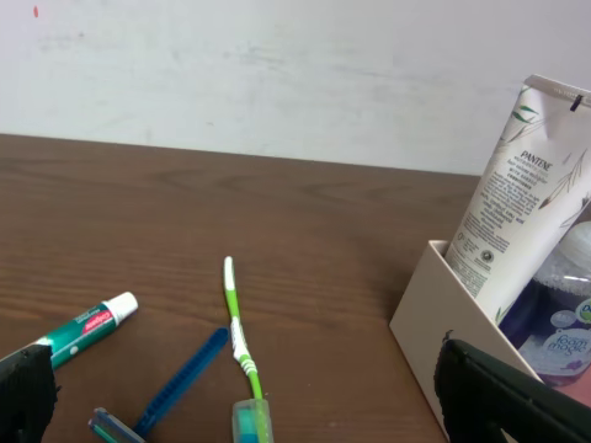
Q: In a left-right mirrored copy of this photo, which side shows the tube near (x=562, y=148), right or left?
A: left
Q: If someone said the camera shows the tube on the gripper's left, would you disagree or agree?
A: disagree
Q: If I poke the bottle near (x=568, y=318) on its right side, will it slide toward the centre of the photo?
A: yes
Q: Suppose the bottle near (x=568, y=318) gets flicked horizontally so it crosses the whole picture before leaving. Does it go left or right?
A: left
